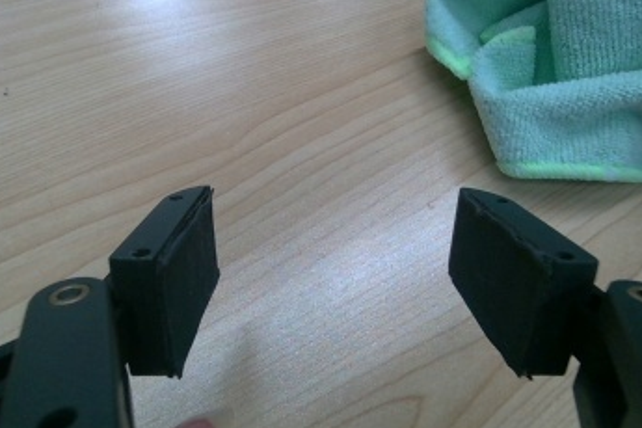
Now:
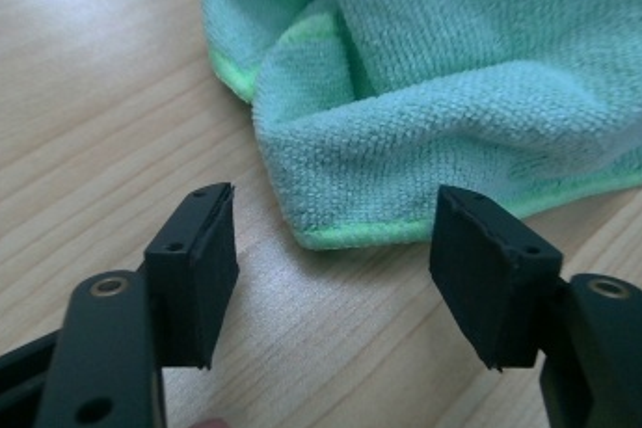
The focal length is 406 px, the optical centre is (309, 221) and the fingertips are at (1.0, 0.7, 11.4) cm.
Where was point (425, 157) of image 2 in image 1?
[606, 122]
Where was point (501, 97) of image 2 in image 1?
out of view
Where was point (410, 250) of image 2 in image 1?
[587, 188]
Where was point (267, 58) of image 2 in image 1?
[481, 51]
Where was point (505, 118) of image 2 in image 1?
out of view
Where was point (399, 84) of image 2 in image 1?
[587, 76]
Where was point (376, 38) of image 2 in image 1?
[577, 43]
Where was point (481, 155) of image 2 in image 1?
out of view
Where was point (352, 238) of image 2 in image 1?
[551, 171]
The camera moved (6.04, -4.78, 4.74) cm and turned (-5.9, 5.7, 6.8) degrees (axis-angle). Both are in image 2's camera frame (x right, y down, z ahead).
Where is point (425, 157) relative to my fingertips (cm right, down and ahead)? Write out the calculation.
In image 1: (606, 122)
Lens distortion: small
Corrected for the turn = (606, 122) rotated by (5.9, -5.7, -6.8) degrees = (541, 53)
Shift in x = 541 − 425 = 116 px
Pixels from centre = 541 − 309 = 232 px
Depth = (focal length × move right − pixels from centre × move ahead) / shift = (406 × 6.04 − 232 × 4.74) / 116 = (2452.24 − 1099.68) / 116 = 1352.56 / 116 = 11.7 cm
Right of the camera = (x − centre x) × depth / focal length = (425 − 309) × 11.7 / 406 = 3.3 cm
Down from the camera = (y − centre y) × depth / focal length = (157 − 221) × 11.7 / 406 = -1.8 cm
Offset = (right, down, depth) − fingertips = (3.3, -1.8, 11.7) − (1.0, 0.7, 11.4) = (2.3, -2.5, 0.3) cm
If I closed now, would that point be between the fingertips? no
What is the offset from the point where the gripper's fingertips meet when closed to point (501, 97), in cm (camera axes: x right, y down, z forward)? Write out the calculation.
In image 1: out of view, so can't triangulate
Estimated depth ≈ 10.0 cm
Right of the camera = (x − centre x) × depth / focal length = (501 − 309) × 10.0 / 406 = 4.7 cm
Down from the camera = (y − centre y) × depth / focal length = (97 − 221) × 10.0 / 406 = -3.1 cm
Offset = (right, down, depth) − fingertips = (4.7, -3.1, 10.0) − (1.0, 0.7, 11.4) = (3.7, -3.8, -1.4) cm
If I closed now, would that point be between the fingertips? no
